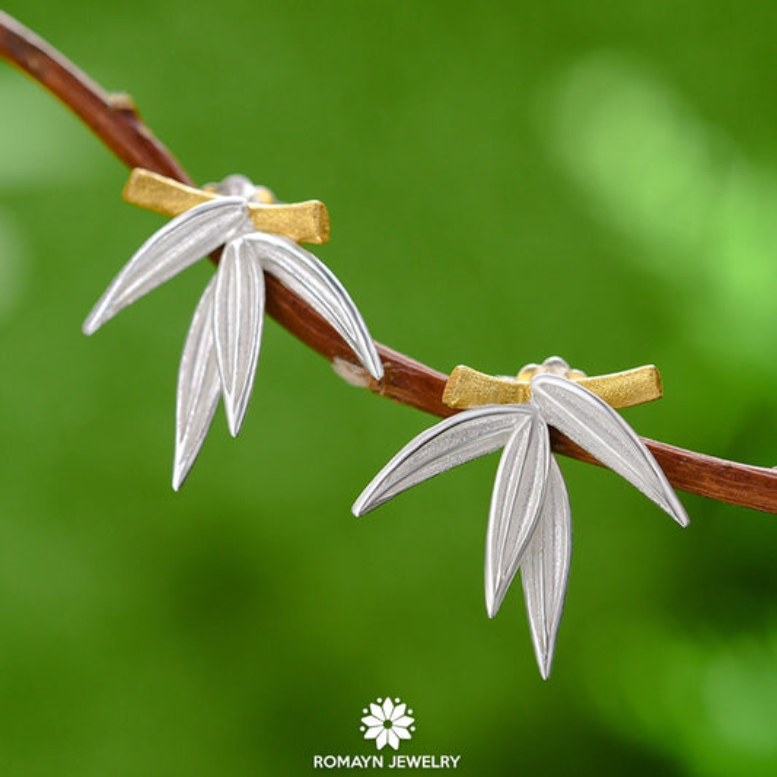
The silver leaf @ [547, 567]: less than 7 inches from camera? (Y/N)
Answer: Y.
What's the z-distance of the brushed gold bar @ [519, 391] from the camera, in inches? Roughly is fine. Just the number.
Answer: 4
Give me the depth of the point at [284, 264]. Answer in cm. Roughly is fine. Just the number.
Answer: 11
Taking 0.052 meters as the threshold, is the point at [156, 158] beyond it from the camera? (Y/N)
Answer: Y.
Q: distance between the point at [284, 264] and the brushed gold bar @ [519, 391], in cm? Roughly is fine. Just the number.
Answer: 2
